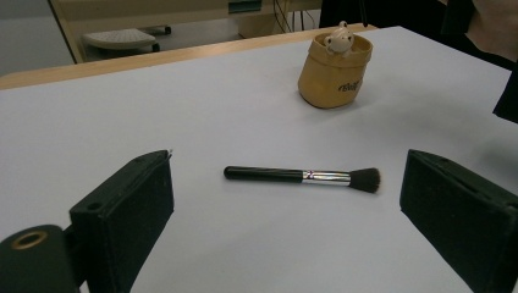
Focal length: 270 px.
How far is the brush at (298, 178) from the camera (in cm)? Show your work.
Actual size: about 14.4 cm
Edge pixels: (226, 178), (379, 180)
Size in pixels = sqrt((379 - 226)^2 + (180 - 178)^2) = 153 px
Distance from the camera = focal length * actual size / size in pixels = 270 * 14.4 / 153 = 25.4 cm
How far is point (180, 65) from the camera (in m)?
0.418
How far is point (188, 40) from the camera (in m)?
2.023
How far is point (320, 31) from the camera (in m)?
0.634
